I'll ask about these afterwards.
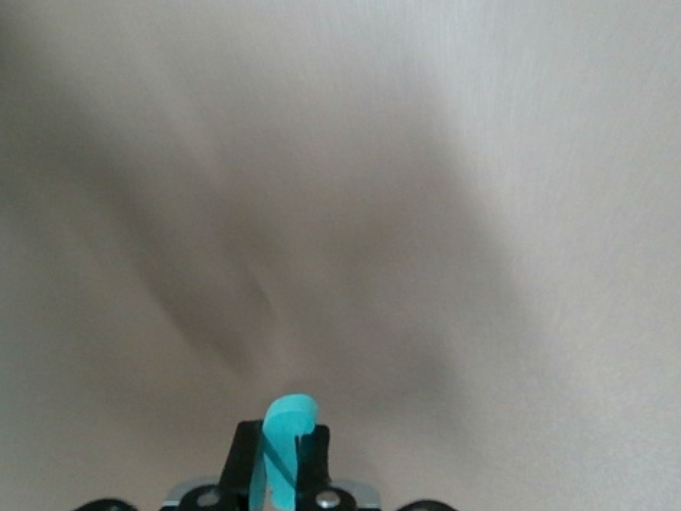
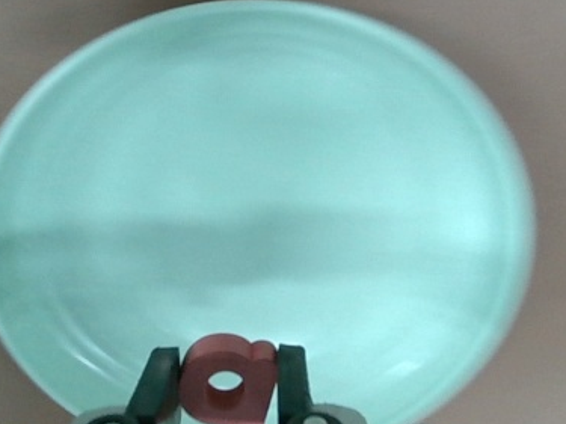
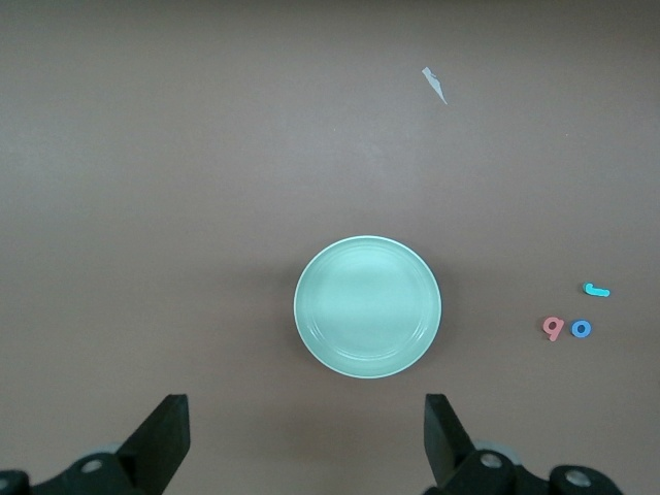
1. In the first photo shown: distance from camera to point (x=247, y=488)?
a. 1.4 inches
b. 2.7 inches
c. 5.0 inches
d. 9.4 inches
c
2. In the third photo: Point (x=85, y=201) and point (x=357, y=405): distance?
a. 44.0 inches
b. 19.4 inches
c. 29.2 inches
b
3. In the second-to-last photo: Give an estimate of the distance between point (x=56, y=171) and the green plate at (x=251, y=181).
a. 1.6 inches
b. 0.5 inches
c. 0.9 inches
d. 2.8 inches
d
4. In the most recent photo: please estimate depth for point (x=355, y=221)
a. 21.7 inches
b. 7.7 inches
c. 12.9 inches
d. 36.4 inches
a
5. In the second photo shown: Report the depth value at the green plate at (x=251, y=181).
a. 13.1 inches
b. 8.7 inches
b
